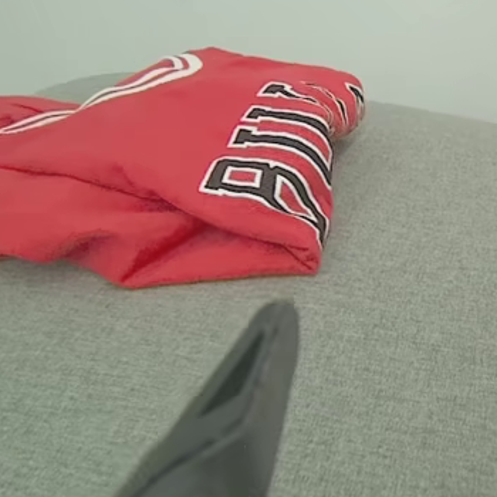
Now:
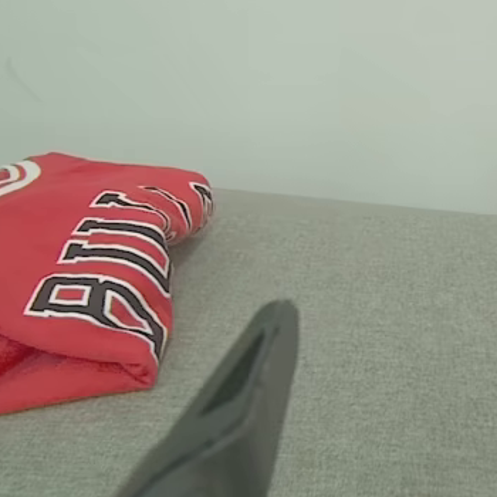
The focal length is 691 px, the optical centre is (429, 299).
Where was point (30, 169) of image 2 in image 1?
[192, 61]
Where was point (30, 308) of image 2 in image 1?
[205, 186]
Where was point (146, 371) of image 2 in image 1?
[313, 256]
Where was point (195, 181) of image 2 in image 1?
[350, 82]
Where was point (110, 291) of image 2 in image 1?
[279, 176]
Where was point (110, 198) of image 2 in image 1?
[276, 88]
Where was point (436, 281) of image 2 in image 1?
out of view
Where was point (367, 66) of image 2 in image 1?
out of view
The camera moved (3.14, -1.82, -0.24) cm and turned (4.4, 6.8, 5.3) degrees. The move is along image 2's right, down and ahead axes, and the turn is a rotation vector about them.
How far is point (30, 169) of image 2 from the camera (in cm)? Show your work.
Same point in image 1: (192, 61)
Lens distortion: too large to triangulate
Estimated depth ≈ 38.5 cm
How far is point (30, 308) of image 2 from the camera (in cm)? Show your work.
Same point in image 1: (205, 186)
Lens distortion: small
Without the rotation = (205, 186) rotated by (-4.4, -6.8, -5.3) degrees = (105, 262)
Disparity in x = 105 - 30 = 75 px
Pixels from centre = 105 - 429 = -324 px
Depth = (focal length × move right - pixels from centre × move ahead) / disparity = (691 × 3.14 - (-324) × (-0.24)) / 75 = (2169.74 - 77.76) / 75 = 2091.98 / 75 = 27.9 cm
